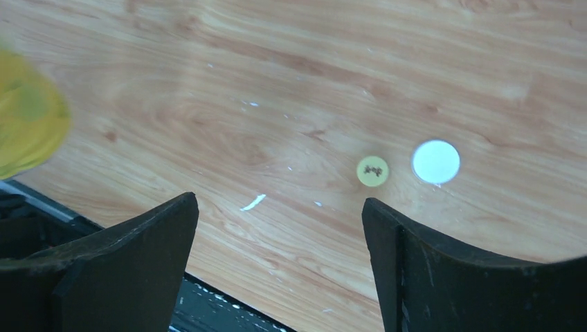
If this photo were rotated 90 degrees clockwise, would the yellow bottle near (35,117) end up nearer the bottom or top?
top

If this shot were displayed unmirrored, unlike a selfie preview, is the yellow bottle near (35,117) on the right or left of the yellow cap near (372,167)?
left

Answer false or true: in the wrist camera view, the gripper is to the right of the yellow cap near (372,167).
false

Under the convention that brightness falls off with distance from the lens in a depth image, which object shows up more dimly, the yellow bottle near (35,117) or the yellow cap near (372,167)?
the yellow cap

